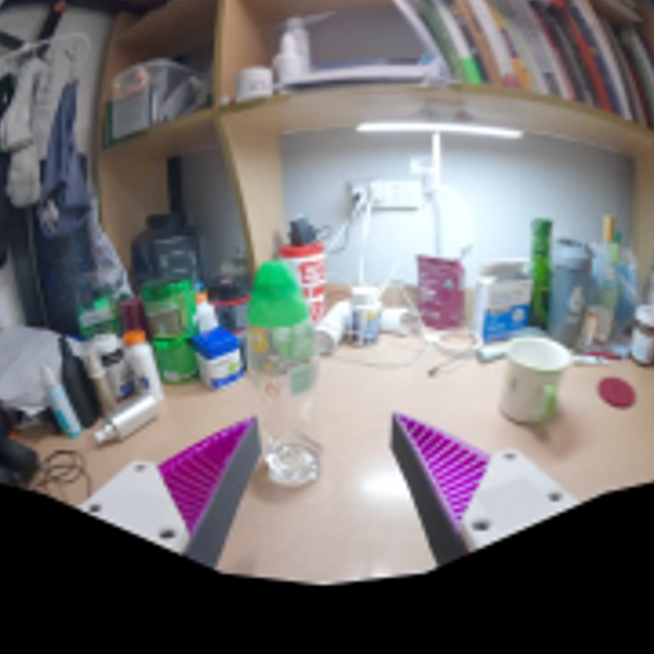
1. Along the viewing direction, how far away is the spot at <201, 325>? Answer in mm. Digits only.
545
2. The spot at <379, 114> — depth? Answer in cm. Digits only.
49.6
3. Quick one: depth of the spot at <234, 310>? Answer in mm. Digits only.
593
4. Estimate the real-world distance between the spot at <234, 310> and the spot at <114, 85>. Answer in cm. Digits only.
58.5
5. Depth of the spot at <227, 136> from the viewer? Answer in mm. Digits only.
463
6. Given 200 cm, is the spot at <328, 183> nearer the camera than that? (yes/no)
Yes
